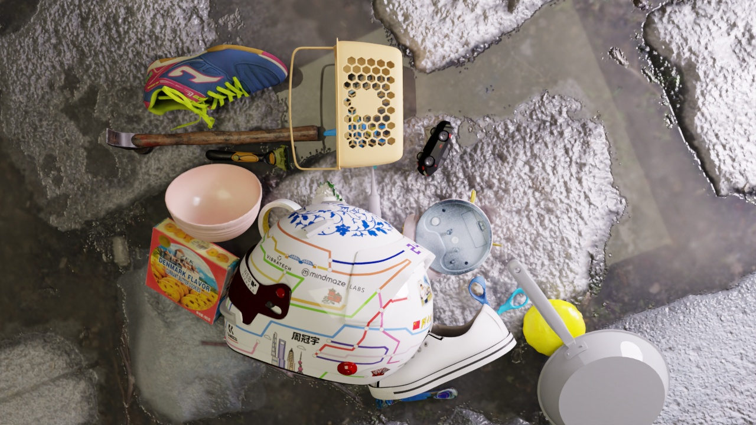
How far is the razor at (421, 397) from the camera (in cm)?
90.9
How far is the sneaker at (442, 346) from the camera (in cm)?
85.7
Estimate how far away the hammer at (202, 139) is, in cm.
87.9
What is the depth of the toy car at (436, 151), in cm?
84.7
